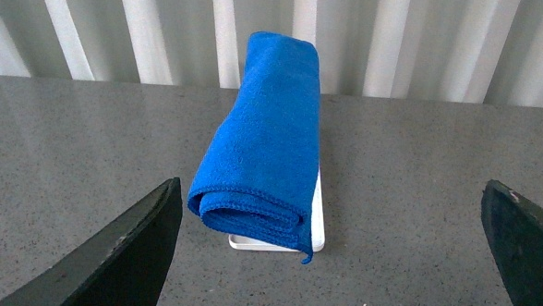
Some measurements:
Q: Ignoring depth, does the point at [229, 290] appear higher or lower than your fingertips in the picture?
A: lower
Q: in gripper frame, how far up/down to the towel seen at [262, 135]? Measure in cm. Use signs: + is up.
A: -11.1
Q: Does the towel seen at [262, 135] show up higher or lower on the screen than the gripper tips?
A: higher
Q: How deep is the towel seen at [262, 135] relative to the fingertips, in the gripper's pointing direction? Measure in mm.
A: 201
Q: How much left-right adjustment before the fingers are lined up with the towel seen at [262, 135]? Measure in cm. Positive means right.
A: -3.8
